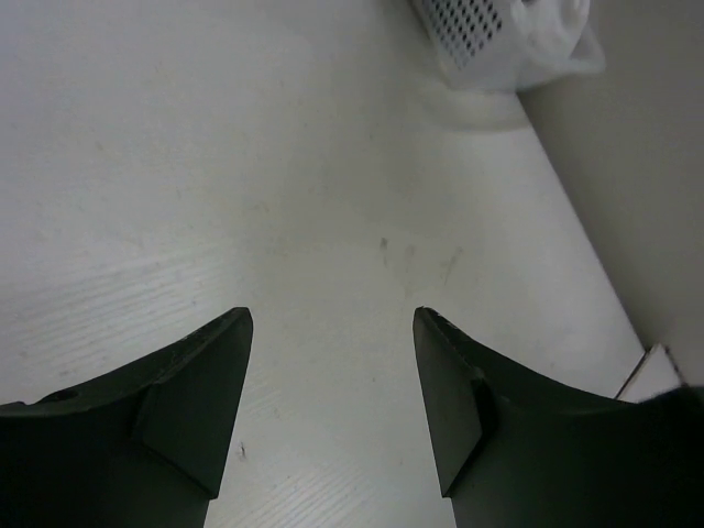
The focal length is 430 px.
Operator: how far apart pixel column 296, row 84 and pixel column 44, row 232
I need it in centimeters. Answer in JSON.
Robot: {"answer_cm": 23.5}
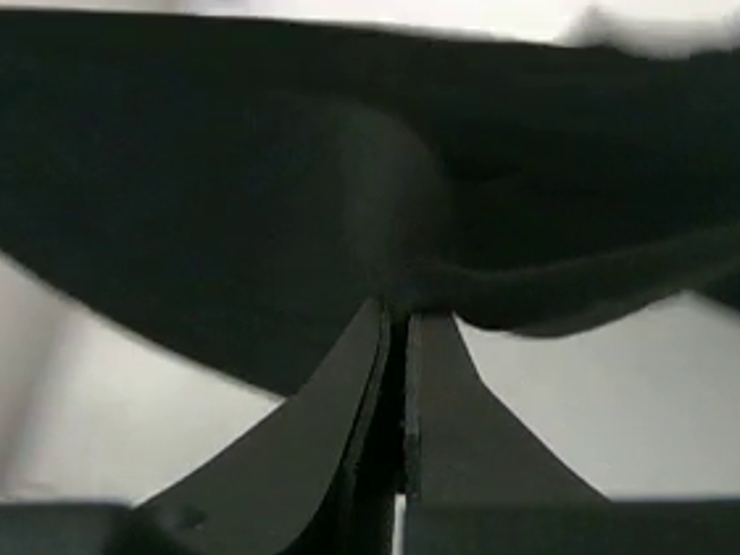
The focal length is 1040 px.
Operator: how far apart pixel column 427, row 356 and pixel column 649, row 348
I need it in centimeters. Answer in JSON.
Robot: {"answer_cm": 41.8}
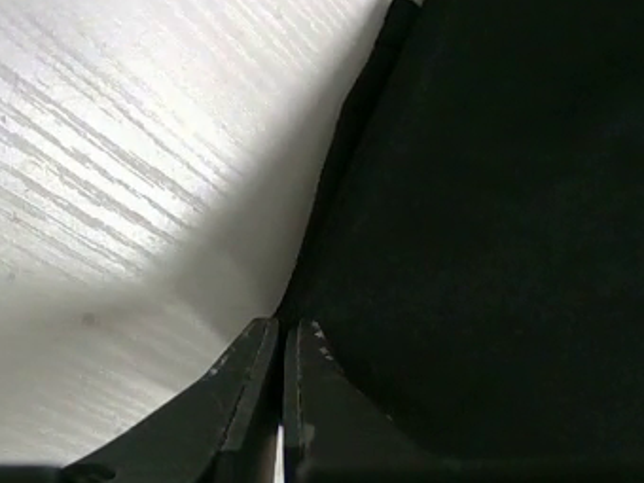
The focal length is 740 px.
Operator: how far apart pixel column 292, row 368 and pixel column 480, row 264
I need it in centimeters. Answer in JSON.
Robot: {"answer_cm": 12.3}
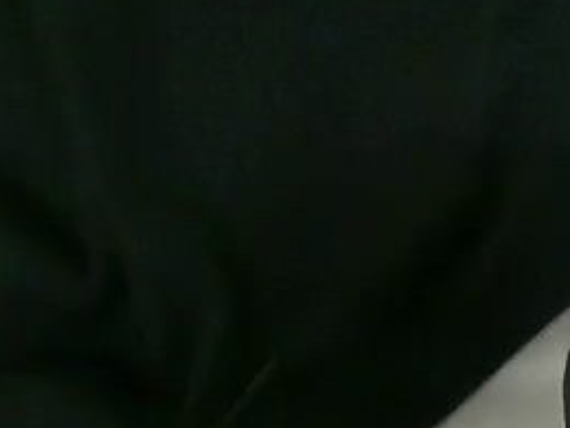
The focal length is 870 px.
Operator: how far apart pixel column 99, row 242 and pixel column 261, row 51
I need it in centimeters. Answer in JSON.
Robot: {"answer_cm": 5.2}
